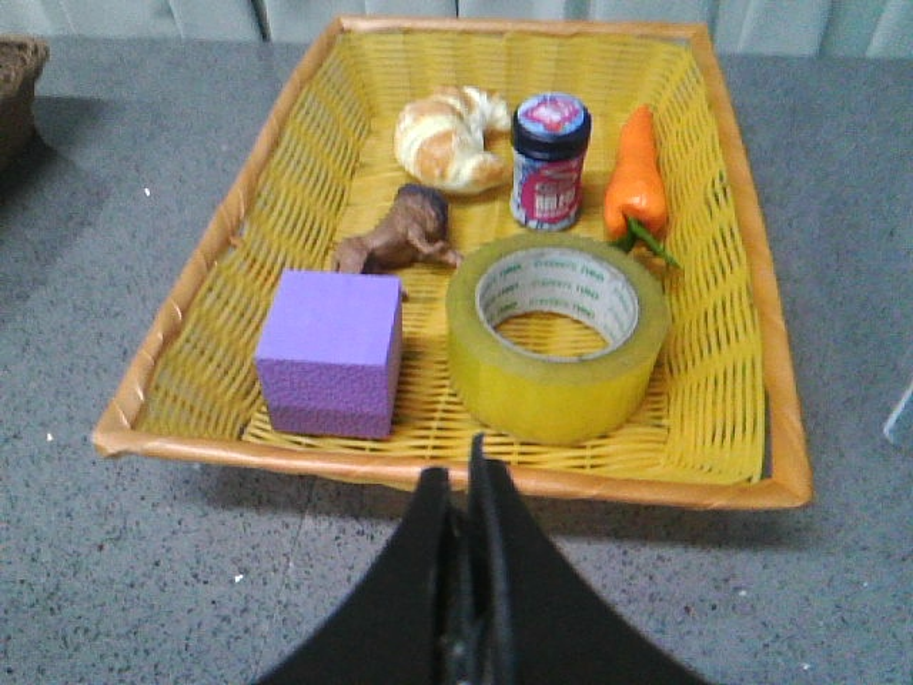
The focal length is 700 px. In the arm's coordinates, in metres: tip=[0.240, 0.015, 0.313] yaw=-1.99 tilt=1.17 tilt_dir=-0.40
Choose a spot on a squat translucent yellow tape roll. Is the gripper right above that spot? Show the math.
Squat translucent yellow tape roll: at (559, 336)
Going straight down, the gripper lands: below the picture
Offset right in the picture ≈ 0.047 m
Offset up in the picture ≈ 0.224 m
Picture right, in the arm's axes = (cos(yaw), sin(yaw)) = (cos(-1.99), sin(-1.99)) = (-0.407, -0.913)
Picture up, in the arm's axes = (-sin(yaw), cos(yaw)) = (0.913, -0.407)
Move = offset right × picture right + offset up × picture up = 0.047 × (-0.407, -0.913) + 0.224 × (0.913, -0.407) = (0.185, -0.134) m
New position = tip + move = (0.240, 0.015) + (0.185, -0.134) = (0.425, -0.119) m
Length of the move = √(0.185² + (-0.134)²) = 0.228 m
Lined up (within 0.02 m)? 0.228 ≥ 0.02, so no
